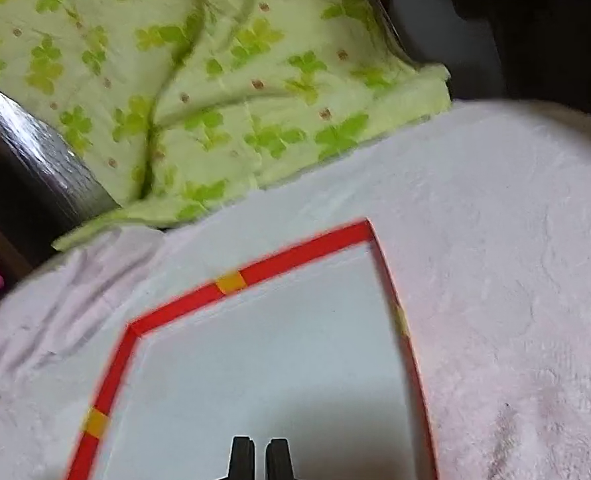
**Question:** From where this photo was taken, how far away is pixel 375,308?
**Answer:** 0.289 m.

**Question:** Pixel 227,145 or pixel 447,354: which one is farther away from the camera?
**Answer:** Pixel 227,145.

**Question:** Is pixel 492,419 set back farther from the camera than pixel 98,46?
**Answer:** No.

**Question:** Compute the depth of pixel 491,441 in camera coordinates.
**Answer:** 0.179 m.

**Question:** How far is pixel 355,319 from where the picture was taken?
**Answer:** 0.289 m.

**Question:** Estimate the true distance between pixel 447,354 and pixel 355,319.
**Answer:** 0.075 m.

